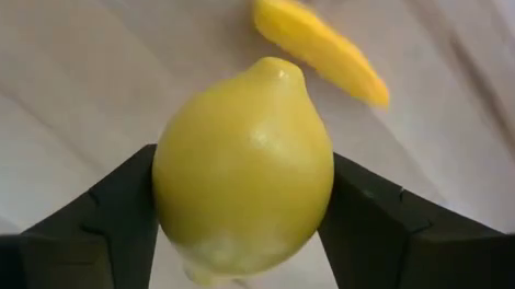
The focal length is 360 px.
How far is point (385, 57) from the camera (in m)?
0.135
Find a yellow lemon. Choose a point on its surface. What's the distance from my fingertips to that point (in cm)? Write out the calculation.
Where the fingertips would meet: at (243, 158), depth ≈ 10.9 cm
Yellow lemon: at (243, 166), depth ≈ 7.3 cm
Ahead = object depth − fingertip depth = 7.3 − 10.9 = -3.6 cm
Right of the fingertips ≈ -0.3 cm
Down from the fingertips ≈ -0.4 cm
Total distance = √(ahead² + right² + down²) = √((-3.6)² + (-0.3)² + (-0.4)²) = 3.6 cm
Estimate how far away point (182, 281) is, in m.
0.163
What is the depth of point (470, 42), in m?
0.137
